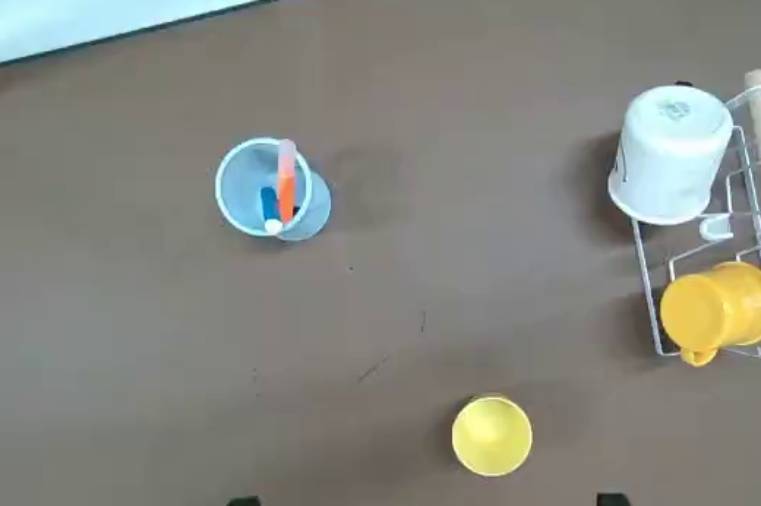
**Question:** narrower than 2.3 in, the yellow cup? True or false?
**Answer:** False

